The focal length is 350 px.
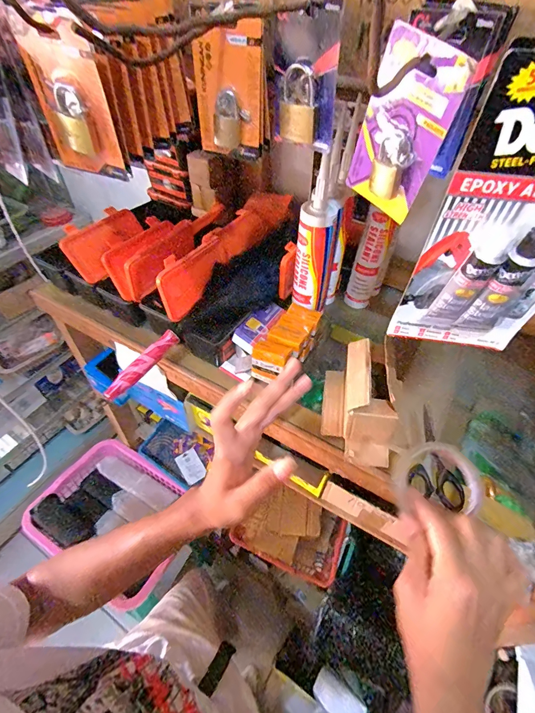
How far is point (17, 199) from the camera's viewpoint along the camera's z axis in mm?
1021

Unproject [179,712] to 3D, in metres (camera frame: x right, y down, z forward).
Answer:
(-0.096, 0.392, 0.379)

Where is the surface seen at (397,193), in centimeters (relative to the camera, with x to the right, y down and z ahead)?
(8.5, -10.6, 22.4)

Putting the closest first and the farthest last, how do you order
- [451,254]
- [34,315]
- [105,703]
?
[451,254]
[105,703]
[34,315]

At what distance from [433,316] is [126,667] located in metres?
0.484

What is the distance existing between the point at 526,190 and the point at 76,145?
0.330 metres

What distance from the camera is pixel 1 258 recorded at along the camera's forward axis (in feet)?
3.172

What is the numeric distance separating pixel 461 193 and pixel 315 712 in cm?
147.2

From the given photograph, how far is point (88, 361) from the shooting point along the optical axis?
78.7 centimetres

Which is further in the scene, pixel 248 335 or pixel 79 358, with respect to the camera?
pixel 79 358

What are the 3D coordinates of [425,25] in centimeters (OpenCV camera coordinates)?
(9.7, -20.5, 21.3)

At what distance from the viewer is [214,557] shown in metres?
1.331

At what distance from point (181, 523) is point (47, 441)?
1509 millimetres

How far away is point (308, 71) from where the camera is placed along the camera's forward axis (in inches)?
10.28

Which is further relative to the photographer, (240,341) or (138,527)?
(240,341)

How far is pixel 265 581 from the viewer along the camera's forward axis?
1.266 metres

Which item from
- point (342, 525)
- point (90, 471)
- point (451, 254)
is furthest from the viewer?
point (90, 471)

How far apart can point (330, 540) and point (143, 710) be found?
1.702 feet

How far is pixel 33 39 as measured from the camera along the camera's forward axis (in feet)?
0.813

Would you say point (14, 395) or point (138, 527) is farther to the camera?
point (14, 395)

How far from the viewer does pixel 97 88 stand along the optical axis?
25.8 cm

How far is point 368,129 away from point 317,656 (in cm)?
143.0

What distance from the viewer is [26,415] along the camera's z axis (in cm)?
137.8
